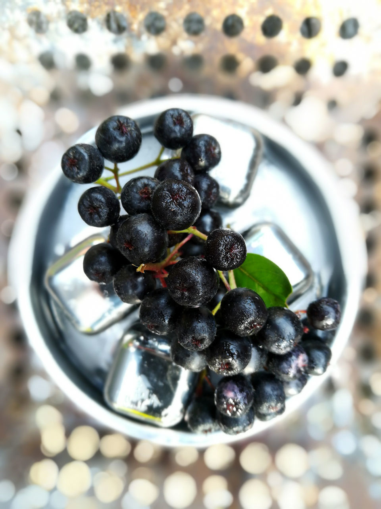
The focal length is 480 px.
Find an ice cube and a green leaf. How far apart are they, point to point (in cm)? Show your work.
Ice cube: at (148, 380), depth ~ 15.9 cm
Green leaf: at (264, 279), depth ~ 12.4 cm
Gap across the image ~ 4.9 cm
Depth gap = 15.9 - 12.4 = 3.5 cm
Straight-line distance = sqrt(gap across the image**2 + depth gap**2) = sqrt(4.9**2 + 3.5**2) = 6.0 cm
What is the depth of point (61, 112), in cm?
18.9
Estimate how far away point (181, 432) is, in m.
0.16
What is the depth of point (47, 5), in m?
0.17
